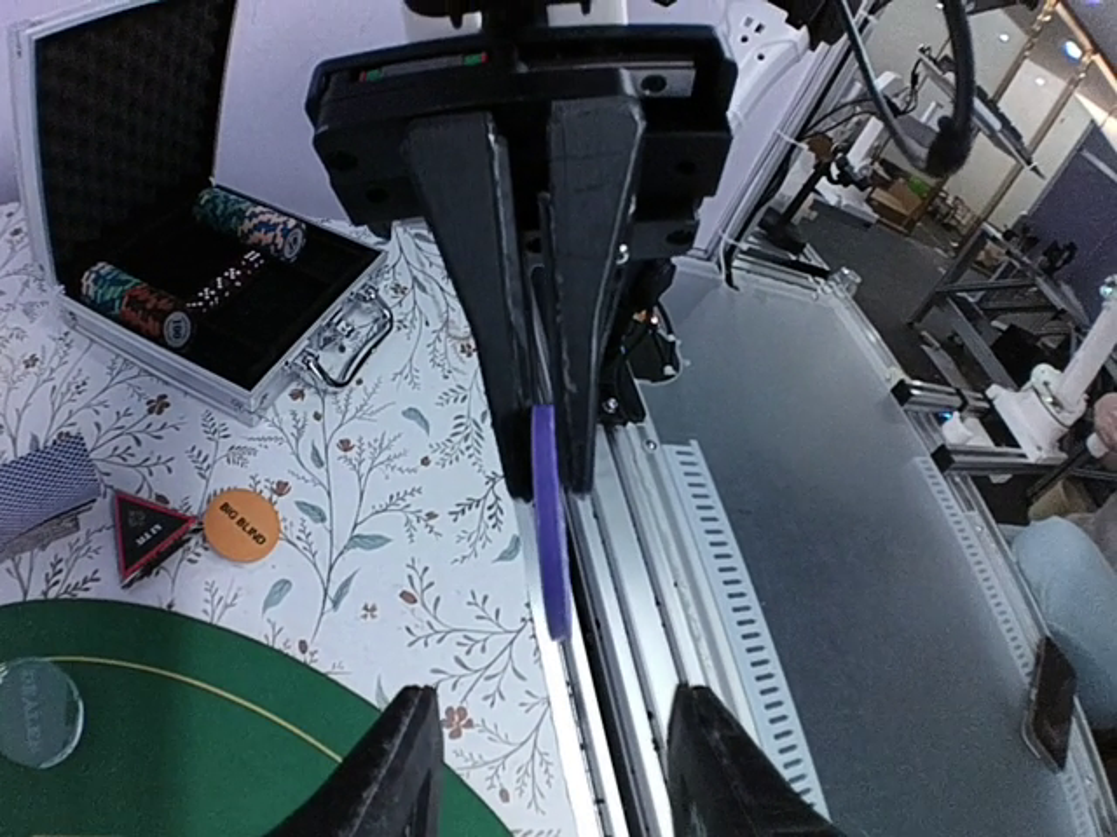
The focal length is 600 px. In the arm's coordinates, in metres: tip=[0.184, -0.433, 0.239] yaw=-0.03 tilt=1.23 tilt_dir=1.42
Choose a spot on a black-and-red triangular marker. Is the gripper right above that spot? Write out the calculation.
Black-and-red triangular marker: at (149, 529)
Going straight down, the gripper lands at: (408, 810)
Gap right in the picture ≈ -0.177 m
Gap up in the picture ≈ 0.124 m
Picture right, in the arm's axes = (cos(yaw), sin(yaw)) = (cos(-0.03), sin(-0.03)) = (1.000, -0.030)
Picture up, in the arm's axes = (-sin(yaw), cos(yaw)) = (0.030, 1.000)
Move = gap right * picture right + gap up * picture up = -0.177 * (1.000, -0.030) + 0.124 * (0.030, 1.000) = (-0.173, 0.129) m
Target = tip + move = (0.184, -0.433) + (-0.173, 0.129) = (0.011, -0.304) m
Length of the move = sqrt((-0.173)^2 + 0.129^2) = 0.216 m
Lined up (within 0.02 m)? 0.216 >= 0.02, so no
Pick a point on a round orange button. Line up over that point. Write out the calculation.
Round orange button: at (241, 525)
Going straight down, the gripper lands at: (408, 810)
Gap right in the picture ≈ -0.121 m
Gap up in the picture ≈ 0.143 m
Picture right, in the arm's axes = (cos(yaw), sin(yaw)) = (cos(-0.03), sin(-0.03)) = (1.000, -0.030)
Picture up, in the arm's axes = (-sin(yaw), cos(yaw)) = (0.030, 1.000)
Move = gap right * picture right + gap up * picture up = -0.121 * (1.000, -0.030) + 0.143 * (0.030, 1.000) = (-0.117, 0.147) m
Target = tip + move = (0.184, -0.433) + (-0.117, 0.147) = (0.067, -0.286) m
Length of the move = sqrt((-0.117)^2 + 0.147^2) = 0.188 m
Already lined up (within 0.02 m)? 0.188 >= 0.02, so no
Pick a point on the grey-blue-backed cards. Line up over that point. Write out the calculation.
Grey-blue-backed cards: at (44, 490)
Going straight down, the gripper lands at: (408, 810)
Gap right in the picture ≈ -0.252 m
Gap up in the picture ≈ 0.121 m
Picture right, in the arm's axes = (cos(yaw), sin(yaw)) = (cos(-0.03), sin(-0.03)) = (1.000, -0.030)
Picture up, in the arm's axes = (-sin(yaw), cos(yaw)) = (0.030, 1.000)
Move = gap right * picture right + gap up * picture up = -0.252 * (1.000, -0.030) + 0.121 * (0.030, 1.000) = (-0.248, 0.129) m
Target = tip + move = (0.184, -0.433) + (-0.248, 0.129) = (-0.064, -0.304) m
Length of the move = sqrt((-0.248)^2 + 0.129^2) = 0.280 m
Already lined up (within 0.02 m)? 0.280 >= 0.02, so no
